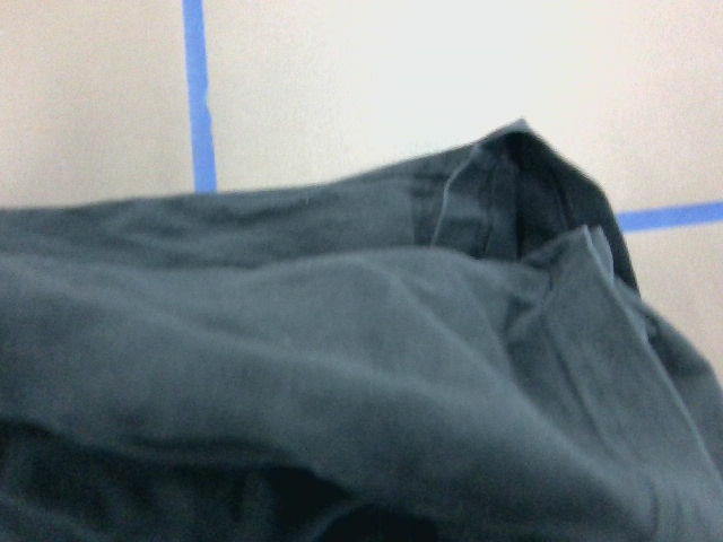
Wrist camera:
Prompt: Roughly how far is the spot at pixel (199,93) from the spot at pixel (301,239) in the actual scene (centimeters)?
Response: 9.3 cm

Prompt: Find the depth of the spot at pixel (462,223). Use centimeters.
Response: 22.4 cm

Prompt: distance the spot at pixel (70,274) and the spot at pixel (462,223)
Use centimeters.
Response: 16.0 cm

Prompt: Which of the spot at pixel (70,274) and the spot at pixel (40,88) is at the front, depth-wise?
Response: the spot at pixel (70,274)

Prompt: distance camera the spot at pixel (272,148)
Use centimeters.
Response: 24.4 cm

